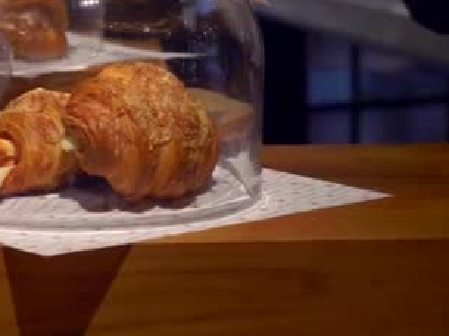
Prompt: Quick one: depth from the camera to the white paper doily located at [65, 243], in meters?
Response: about 1.330 meters

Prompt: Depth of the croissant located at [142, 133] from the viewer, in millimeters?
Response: about 1381 millimeters

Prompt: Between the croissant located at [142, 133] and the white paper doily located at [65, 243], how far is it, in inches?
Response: about 3.9 inches

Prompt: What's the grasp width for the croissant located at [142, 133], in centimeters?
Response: about 8.4 centimeters

